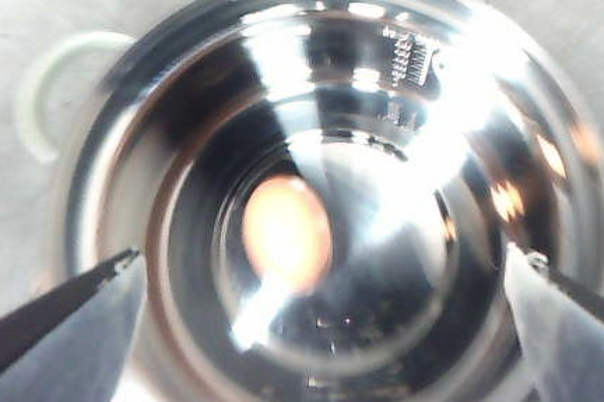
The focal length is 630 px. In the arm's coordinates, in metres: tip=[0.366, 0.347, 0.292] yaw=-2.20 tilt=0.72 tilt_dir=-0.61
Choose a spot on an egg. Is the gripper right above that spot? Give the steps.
Egg: pixel (287, 232)
Going straight down, the gripper lands at: (342, 343)
Offset right in the image ≈ -0.030 m
Offset up in the image ≈ 0.057 m
Image right, in the arm's axes = (cos(yaw), sin(yaw)) = (cos(-2.20), sin(-2.20)) = (-0.589, -0.808)
Image up, in the arm's axes = (-sin(yaw), cos(yaw)) = (0.808, -0.589)
Move = offset right · image right + offset up · image up = -0.030 · (-0.589, -0.808) + 0.057 · (0.808, -0.589) = (0.064, -0.009) m
New position = tip + move = (0.366, 0.347) + (0.064, -0.009) = (0.430, 0.338) m
Distance to move = √(0.064² + (-0.009)²) = 0.065 m
Lined up (within 0.02 m)? 0.065 ≥ 0.02, so no
